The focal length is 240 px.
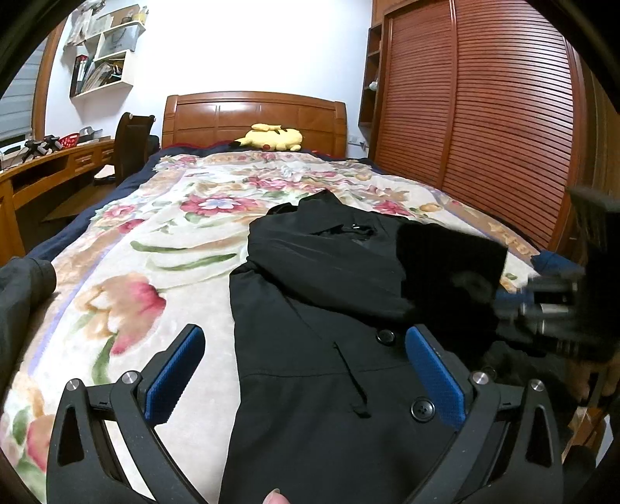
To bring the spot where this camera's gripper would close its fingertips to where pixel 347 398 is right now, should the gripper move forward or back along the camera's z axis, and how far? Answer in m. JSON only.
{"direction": "forward", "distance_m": 0.046}

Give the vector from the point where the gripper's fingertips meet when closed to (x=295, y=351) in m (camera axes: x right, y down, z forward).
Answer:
(-0.009, 0.052, 0.087)

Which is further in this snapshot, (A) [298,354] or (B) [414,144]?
(B) [414,144]

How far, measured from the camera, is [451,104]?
2.958 feet

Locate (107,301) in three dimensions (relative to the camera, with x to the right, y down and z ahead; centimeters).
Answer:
(-26.5, 5.5, 23.8)

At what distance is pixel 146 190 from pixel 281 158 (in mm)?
883

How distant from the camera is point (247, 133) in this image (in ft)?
4.803

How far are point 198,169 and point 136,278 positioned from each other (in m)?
0.969

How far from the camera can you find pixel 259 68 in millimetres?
1399

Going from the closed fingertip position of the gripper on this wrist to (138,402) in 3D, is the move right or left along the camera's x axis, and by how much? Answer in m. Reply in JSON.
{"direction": "left", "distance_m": 0.054}

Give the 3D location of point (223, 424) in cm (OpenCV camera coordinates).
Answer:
(-6.5, 13.1, 15.0)

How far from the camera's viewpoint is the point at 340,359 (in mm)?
216

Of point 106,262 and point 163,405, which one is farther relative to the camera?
point 106,262

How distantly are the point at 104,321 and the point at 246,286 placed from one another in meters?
0.199

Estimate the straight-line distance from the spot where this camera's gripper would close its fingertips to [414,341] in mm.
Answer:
61

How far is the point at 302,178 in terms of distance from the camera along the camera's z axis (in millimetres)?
1010

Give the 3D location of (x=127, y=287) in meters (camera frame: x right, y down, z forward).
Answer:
(-0.251, 0.038, 0.269)

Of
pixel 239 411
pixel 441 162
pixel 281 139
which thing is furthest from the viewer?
pixel 281 139

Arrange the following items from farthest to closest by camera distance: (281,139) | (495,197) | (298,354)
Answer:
(281,139) → (495,197) → (298,354)

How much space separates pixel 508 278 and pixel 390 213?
0.395m

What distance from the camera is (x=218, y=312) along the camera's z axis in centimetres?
26.5

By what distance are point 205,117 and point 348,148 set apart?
1189 mm

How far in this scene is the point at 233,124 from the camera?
1502mm

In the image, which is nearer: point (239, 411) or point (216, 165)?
point (239, 411)

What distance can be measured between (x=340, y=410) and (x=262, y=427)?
0.064 m

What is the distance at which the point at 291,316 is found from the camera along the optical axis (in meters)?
0.258

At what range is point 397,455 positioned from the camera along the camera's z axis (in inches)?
5.02
